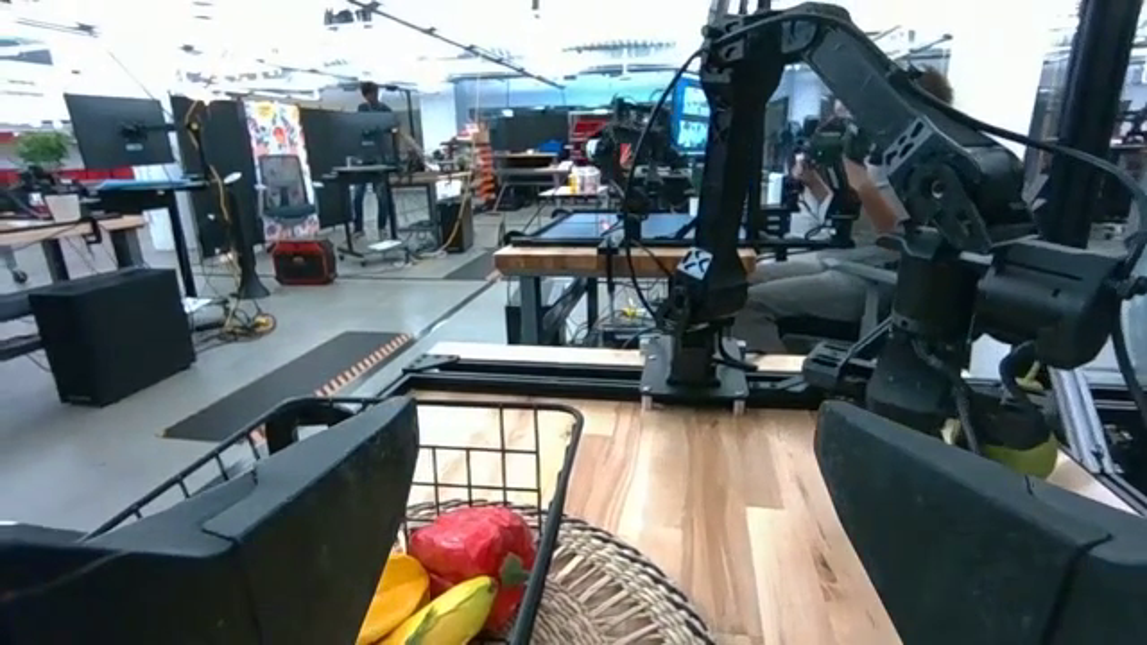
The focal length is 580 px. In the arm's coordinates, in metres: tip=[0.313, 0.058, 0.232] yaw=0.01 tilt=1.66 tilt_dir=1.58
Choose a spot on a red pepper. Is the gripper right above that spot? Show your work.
Red pepper: at (470, 541)
Where the gripper would land: below the picture
Error right in the picture ≈ -0.083 m
Error up in the picture ≈ 0.214 m
Picture right, in the arm's axes = (cos(yaw), sin(yaw)) = (cos(0.01), sin(0.01)) = (1.000, 0.010)
Picture up, in the arm's axes = (-sin(yaw), cos(yaw)) = (-0.010, 1.000)
Move = error right × picture right + error up × picture up = -0.083 × (1.000, 0.010) + 0.214 × (-0.010, 1.000) = (-0.085, 0.213) m
New position = tip + move = (0.313, 0.058) + (-0.085, 0.213) = (0.228, 0.271) m
Length of the move = √((-0.085)² + 0.213²) = 0.229 m
Lined up (within 0.02 m)? 0.229 ≥ 0.02, so no
